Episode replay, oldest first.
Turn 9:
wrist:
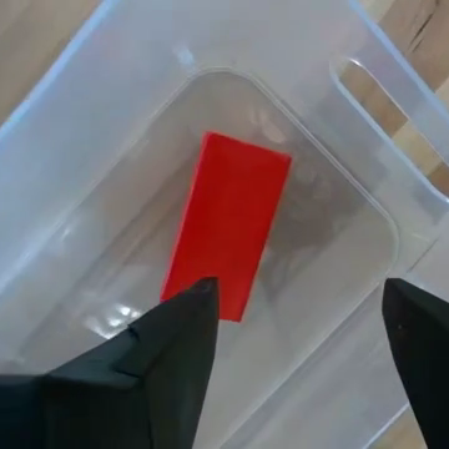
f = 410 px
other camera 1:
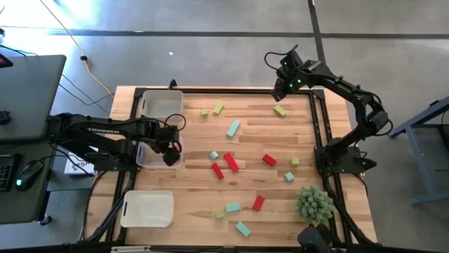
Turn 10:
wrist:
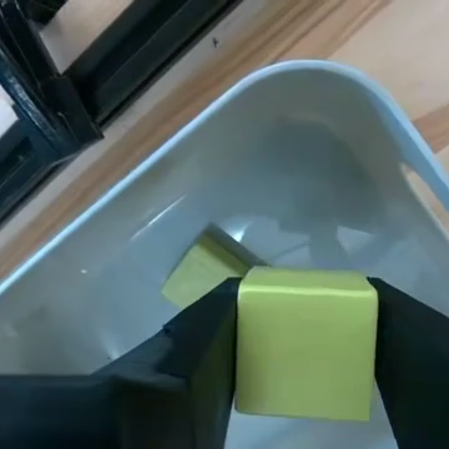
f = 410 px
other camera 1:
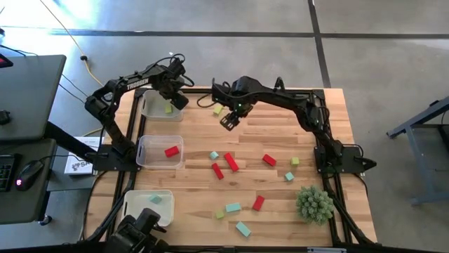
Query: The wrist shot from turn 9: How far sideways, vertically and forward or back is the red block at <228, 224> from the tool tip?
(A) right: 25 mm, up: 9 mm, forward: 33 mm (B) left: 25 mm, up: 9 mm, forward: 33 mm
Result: B
